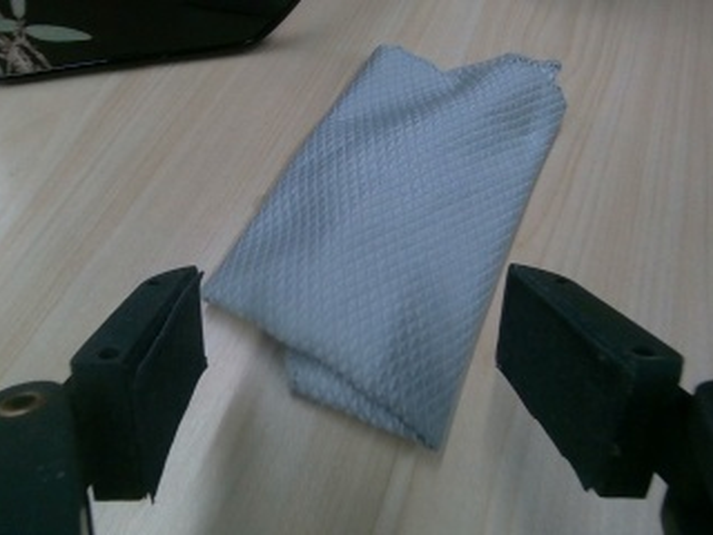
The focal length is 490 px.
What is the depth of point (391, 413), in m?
0.120
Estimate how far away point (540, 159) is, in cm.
16.8
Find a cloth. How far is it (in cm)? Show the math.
Position in the image: (402, 235)
Opposite edges: (281, 178), (505, 260)
Size in pixels = sqrt((505 - 281)^2 + (260 - 178)^2) = 239 px
Physical size: about 7.5 cm
Depth = focal length * physical size / size in pixels = 490 * 7.5 / 239 = 15.4 cm
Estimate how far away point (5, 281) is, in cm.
14.3
